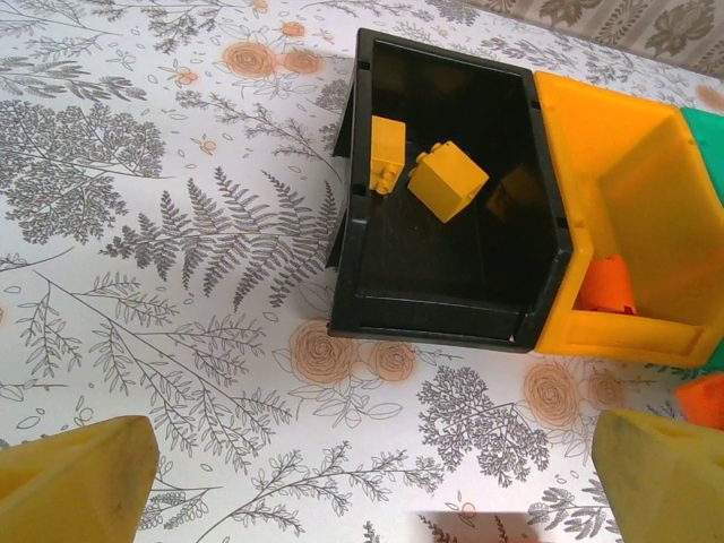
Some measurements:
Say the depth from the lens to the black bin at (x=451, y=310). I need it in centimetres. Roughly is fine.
The black bin at (x=451, y=310) sits about 24cm away.

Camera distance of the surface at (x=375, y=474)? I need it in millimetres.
About 232mm from the camera.

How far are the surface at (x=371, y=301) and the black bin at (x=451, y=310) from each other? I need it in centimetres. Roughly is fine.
They're about 4cm apart.

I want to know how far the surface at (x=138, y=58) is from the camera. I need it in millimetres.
Close to 317mm.

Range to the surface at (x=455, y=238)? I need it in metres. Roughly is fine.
0.31m, roughly.

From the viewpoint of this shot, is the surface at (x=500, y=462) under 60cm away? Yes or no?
yes

